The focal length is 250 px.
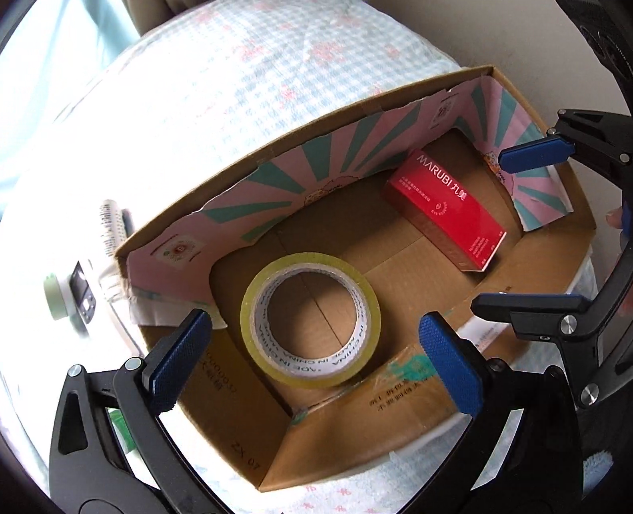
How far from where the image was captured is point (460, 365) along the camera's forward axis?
0.07m

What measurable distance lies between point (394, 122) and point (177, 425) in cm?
34.6

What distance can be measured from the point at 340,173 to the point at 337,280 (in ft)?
0.28

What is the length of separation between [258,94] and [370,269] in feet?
0.73

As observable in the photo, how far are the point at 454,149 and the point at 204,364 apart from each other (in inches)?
11.20

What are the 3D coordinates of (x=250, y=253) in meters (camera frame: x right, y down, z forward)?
(-0.055, -0.003, 0.201)

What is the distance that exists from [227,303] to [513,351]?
0.21m

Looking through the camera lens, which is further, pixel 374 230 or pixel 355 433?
pixel 374 230

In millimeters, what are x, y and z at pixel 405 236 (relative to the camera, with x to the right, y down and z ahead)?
(77, -17, 203)

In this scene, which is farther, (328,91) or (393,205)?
(328,91)

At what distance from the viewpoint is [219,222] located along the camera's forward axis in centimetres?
14.6

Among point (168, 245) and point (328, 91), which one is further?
point (328, 91)

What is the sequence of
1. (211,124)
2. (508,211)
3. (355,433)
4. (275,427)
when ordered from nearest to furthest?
(355,433)
(275,427)
(508,211)
(211,124)

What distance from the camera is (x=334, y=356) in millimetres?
187

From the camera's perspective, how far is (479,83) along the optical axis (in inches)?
5.13

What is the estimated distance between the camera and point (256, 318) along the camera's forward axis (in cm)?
16.8

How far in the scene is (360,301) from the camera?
0.16 meters

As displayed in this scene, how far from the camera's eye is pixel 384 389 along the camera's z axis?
146 millimetres

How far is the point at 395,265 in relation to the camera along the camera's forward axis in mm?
201

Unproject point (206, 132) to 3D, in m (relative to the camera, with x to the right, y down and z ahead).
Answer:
(-0.119, -0.132, 0.223)

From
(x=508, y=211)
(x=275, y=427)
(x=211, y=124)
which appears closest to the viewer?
(x=275, y=427)

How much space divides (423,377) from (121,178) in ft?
1.19

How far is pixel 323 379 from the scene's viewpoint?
0.507ft
